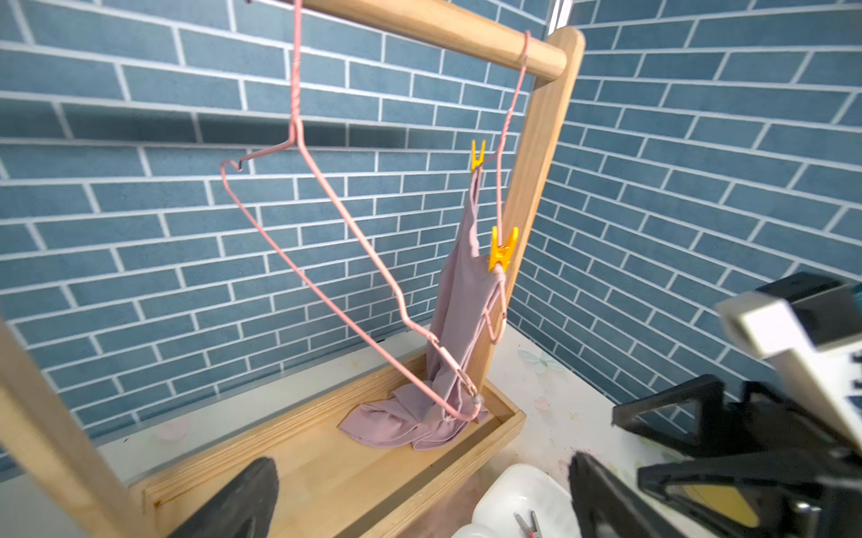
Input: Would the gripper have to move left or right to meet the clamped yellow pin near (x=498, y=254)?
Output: right
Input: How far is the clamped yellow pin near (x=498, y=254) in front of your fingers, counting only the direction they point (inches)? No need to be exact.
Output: 8in
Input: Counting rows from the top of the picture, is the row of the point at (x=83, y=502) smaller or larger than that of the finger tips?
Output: larger
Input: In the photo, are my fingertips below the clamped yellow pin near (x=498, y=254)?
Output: yes
